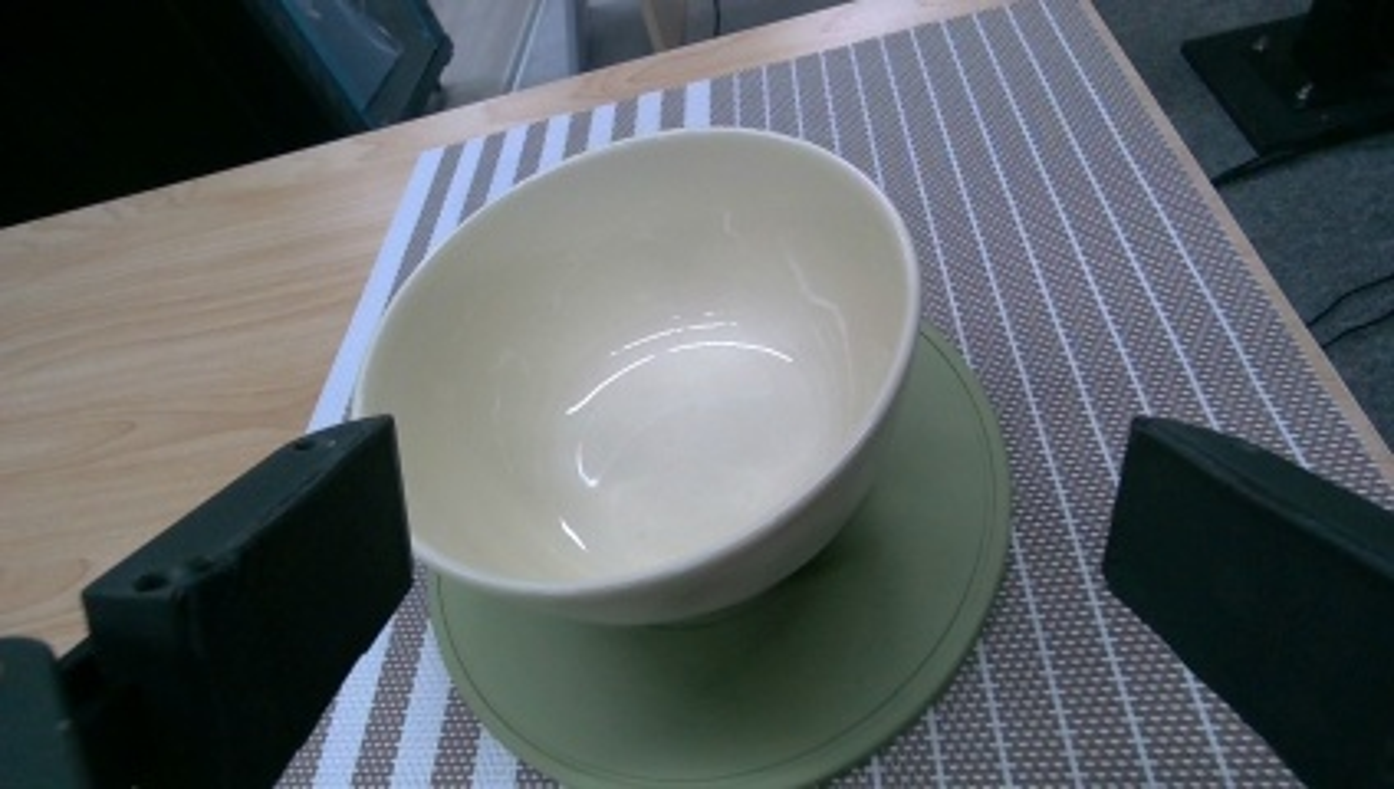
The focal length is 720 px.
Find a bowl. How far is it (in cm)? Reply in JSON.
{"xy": [636, 363], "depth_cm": 21.1}
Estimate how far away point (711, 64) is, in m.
0.332
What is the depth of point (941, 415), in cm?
18.7
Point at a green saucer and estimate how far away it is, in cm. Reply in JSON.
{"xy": [757, 698], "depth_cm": 15.9}
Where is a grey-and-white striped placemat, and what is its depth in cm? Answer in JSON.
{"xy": [1099, 307], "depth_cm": 19.9}
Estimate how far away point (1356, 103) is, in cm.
103.9
